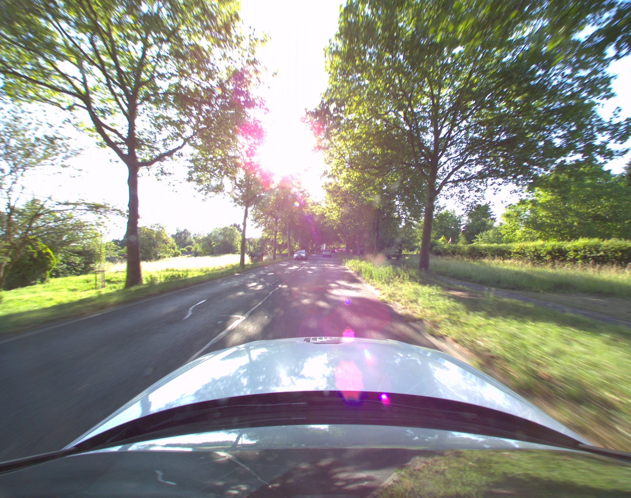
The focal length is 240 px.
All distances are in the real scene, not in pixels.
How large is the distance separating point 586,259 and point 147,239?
253 feet

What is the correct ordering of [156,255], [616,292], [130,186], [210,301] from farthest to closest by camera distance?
[156,255] → [616,292] → [130,186] → [210,301]

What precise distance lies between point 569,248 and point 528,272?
5.63 meters

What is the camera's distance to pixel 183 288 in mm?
9491

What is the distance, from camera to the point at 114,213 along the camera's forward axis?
13457 mm

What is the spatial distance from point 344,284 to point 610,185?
2751 centimetres

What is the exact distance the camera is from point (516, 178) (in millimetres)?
13166

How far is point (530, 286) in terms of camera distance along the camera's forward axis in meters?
14.4

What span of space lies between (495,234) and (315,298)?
226 ft

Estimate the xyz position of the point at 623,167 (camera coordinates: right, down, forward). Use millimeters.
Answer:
(43136, -11178, 33516)

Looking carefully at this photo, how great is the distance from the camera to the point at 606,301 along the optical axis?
35.7ft

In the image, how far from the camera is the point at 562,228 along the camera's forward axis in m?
22.3

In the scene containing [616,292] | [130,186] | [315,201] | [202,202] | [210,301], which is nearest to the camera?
[210,301]

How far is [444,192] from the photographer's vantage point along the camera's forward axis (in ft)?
56.9

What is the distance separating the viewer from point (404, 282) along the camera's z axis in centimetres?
887

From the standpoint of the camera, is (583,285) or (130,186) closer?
(130,186)

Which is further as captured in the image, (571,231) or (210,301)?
(571,231)

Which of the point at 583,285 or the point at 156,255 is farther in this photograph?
the point at 156,255

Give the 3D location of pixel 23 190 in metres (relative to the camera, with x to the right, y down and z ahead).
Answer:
(-14.26, -2.74, 11.37)

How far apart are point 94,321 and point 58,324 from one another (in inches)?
22.9

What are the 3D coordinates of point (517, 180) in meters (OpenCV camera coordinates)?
(10.91, -3.64, 13.03)

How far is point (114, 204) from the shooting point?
13394 mm

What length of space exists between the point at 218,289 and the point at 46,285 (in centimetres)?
2025
